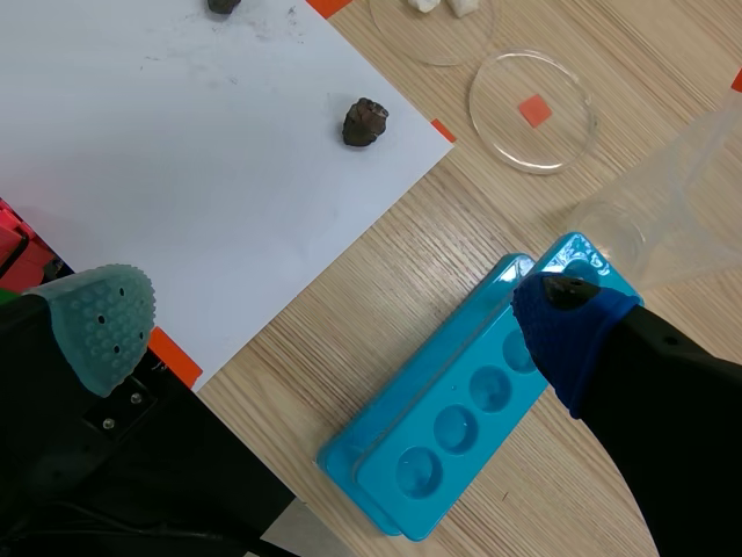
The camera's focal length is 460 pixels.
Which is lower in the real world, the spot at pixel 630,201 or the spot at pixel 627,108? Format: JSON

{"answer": "spot at pixel 627,108"}

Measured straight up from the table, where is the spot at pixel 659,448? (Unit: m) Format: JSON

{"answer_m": 0.19}

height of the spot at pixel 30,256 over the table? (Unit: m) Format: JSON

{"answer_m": 0.00}

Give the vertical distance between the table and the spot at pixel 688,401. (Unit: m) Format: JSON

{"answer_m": 0.20}

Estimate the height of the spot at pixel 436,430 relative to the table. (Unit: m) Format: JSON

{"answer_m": 0.05}

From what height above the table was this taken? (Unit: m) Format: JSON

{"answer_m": 0.26}

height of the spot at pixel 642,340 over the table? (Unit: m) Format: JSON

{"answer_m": 0.19}

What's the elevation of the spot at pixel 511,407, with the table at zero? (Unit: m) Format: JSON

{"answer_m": 0.05}

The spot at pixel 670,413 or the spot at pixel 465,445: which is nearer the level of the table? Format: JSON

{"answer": "spot at pixel 465,445"}

